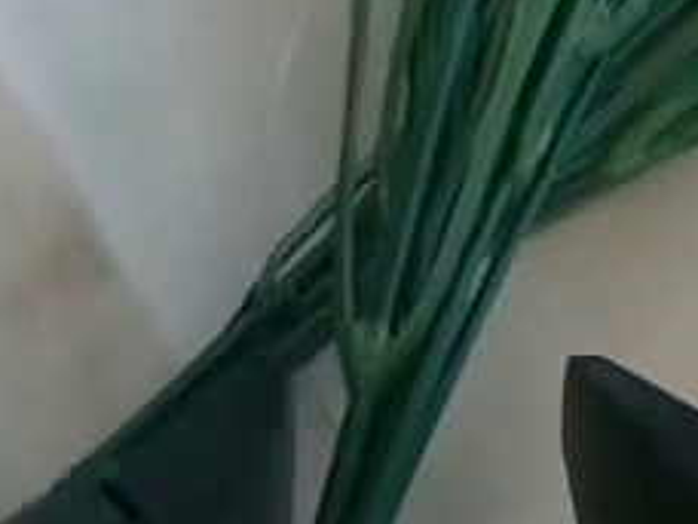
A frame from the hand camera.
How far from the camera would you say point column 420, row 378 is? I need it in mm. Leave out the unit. 114
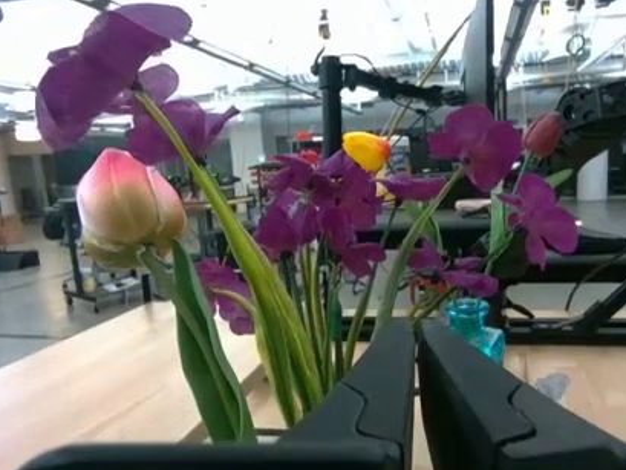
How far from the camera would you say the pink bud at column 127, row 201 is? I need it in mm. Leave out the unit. 186
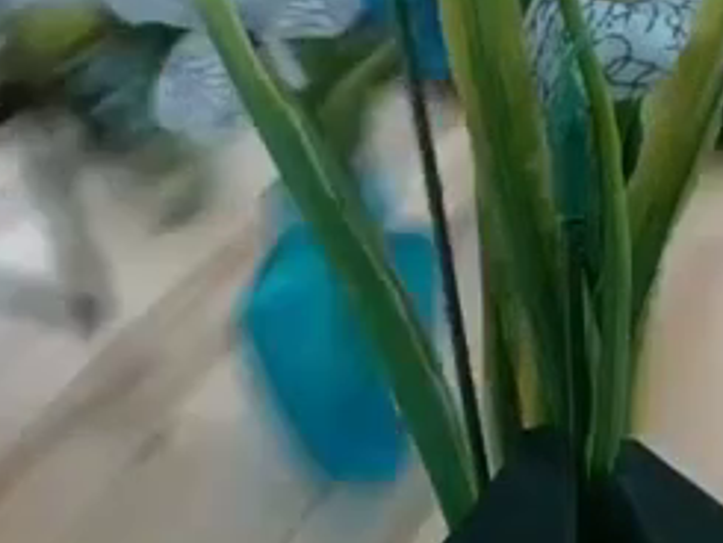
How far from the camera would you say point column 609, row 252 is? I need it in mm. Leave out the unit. 106
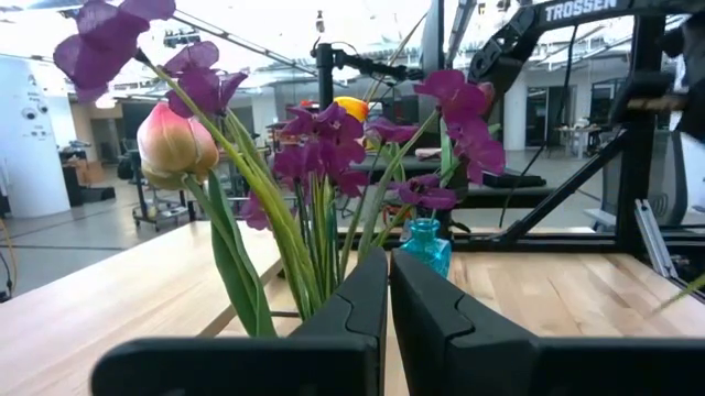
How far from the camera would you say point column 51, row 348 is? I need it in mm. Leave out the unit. 458
